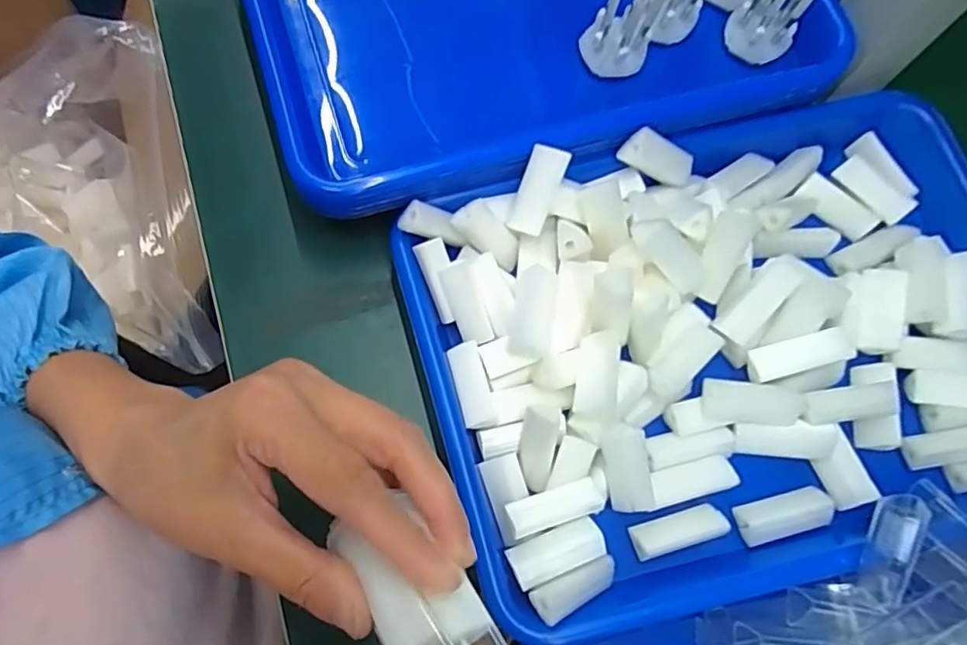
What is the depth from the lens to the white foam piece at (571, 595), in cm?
29.7
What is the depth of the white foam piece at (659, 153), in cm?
34.9
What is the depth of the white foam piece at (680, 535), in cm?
31.6
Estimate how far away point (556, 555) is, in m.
0.292
